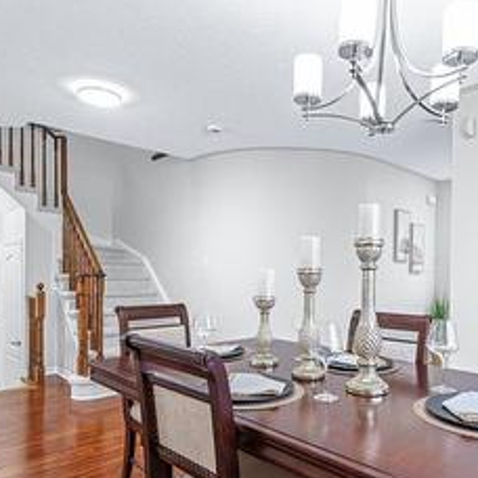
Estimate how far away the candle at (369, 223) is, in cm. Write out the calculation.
Edge pixels: (369, 202), (369, 238)
Actual size ~ 11.6 cm
Size in pixels = 238 - 202 = 36 px
Focal length ~ 460 px
Depth = focal length * actual size / size in pixels = 460 * 11.6 / 36 = 148.2 cm
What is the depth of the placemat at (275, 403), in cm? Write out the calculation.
Edge pixels: (235, 410), (304, 387)
Actual size ~ 23.1 cm
Size in pixels = sqrt((304 - 235)**2 + (410 - 387)**2) = 73 px
Depth = focal length * actual size / size in pixels = 460 * 23.1 / 73 = 145.6 cm
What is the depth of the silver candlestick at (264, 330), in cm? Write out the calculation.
Edge pixels: (263, 294), (263, 370)
Actual size ~ 34.3 cm
Size in pixels = 370 - 294 = 76 px
Depth = focal length * actual size / size in pixels = 460 * 34.3 / 76 = 207.6 cm
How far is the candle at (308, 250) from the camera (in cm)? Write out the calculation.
Edge pixels: (310, 235), (310, 269)
Actual size ~ 13.2 cm
Size in pixels = 269 - 235 = 34 px
Depth = focal length * actual size / size in pixels = 460 * 13.2 / 34 = 178.6 cm
